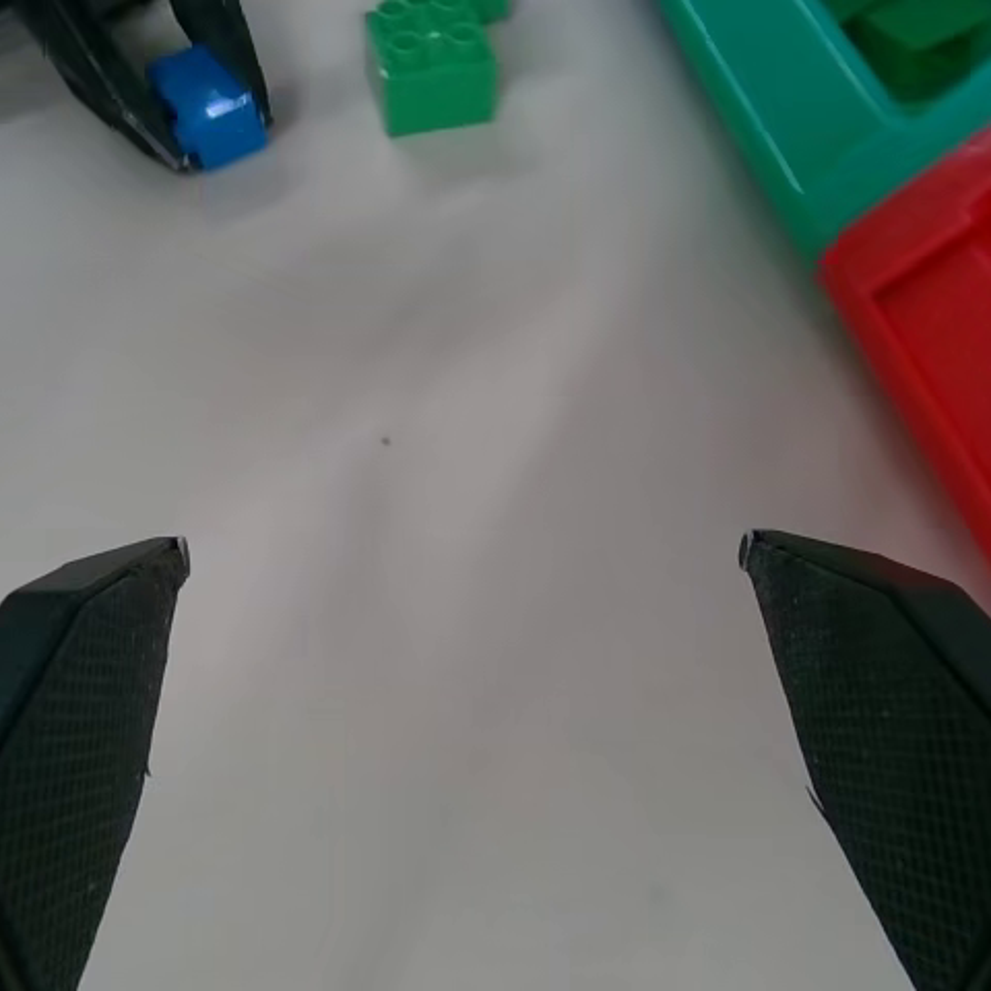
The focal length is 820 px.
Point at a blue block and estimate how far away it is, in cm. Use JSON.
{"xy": [219, 124], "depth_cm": 21.6}
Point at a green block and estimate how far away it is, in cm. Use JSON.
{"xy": [434, 71], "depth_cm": 21.6}
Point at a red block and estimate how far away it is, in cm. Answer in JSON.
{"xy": [967, 283], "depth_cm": 14.9}
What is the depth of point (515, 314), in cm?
20.4
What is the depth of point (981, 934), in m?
0.06
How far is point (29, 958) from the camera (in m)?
0.06
